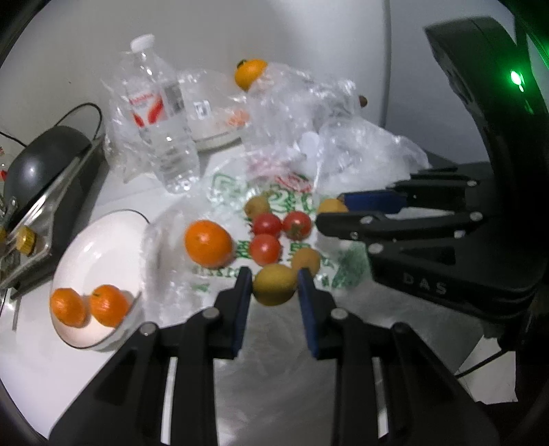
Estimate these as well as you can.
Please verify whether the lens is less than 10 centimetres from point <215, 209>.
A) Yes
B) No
B) No
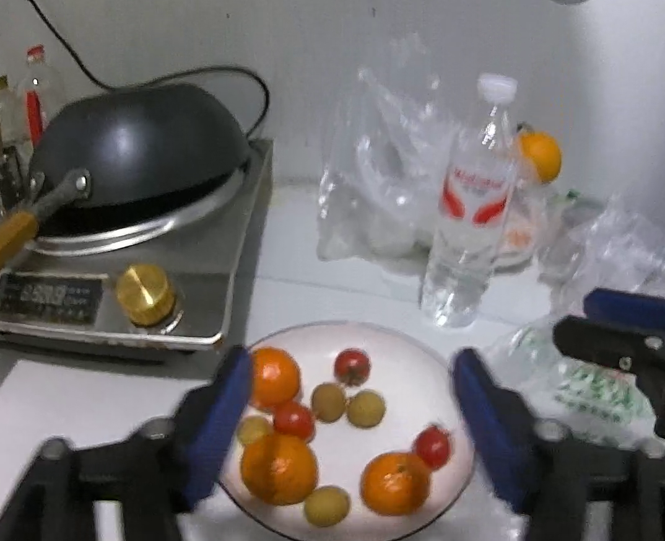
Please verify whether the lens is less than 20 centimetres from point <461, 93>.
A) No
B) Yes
A) No
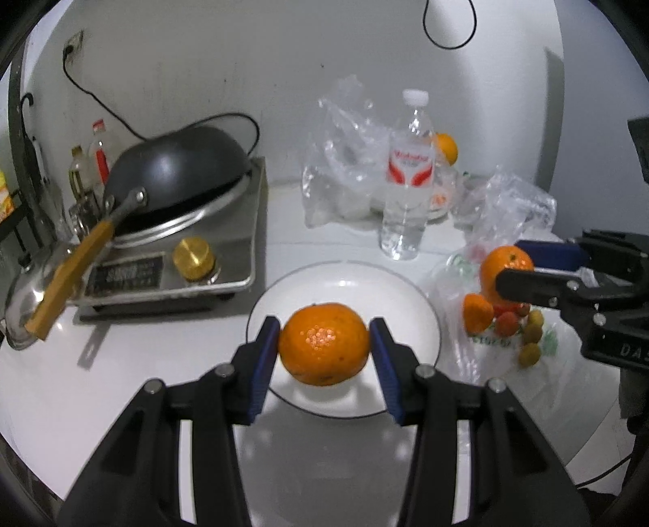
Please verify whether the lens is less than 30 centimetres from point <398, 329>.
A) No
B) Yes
B) Yes
